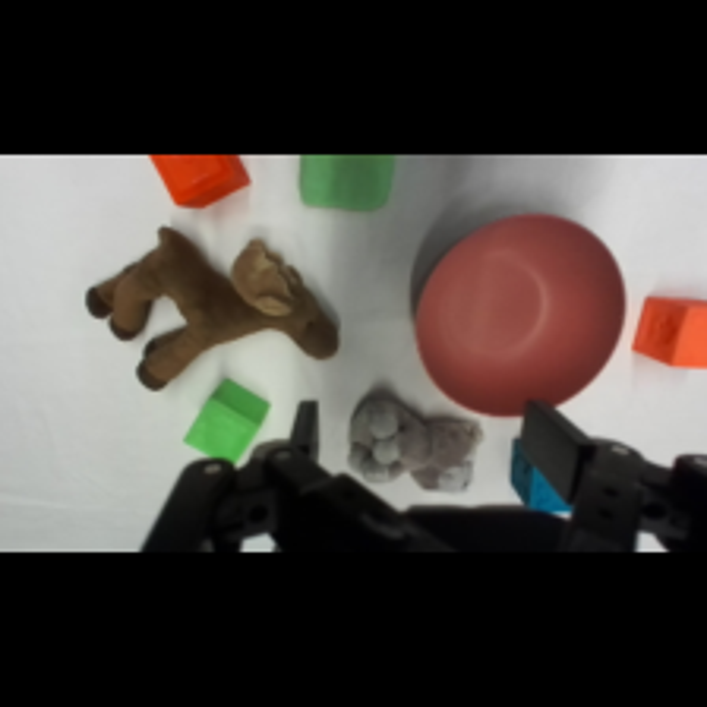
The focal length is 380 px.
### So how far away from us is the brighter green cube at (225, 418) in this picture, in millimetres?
Depth: 372 millimetres.

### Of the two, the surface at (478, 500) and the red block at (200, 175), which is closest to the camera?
The red block at (200, 175) is closer.

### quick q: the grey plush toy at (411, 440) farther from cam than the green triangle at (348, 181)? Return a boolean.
True

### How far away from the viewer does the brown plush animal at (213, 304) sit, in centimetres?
Close to 33.4 centimetres.

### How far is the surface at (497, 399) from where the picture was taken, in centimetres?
Its depth is about 36.8 centimetres.

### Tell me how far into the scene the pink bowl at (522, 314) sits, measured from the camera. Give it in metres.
It's roughly 0.380 metres from the lens.

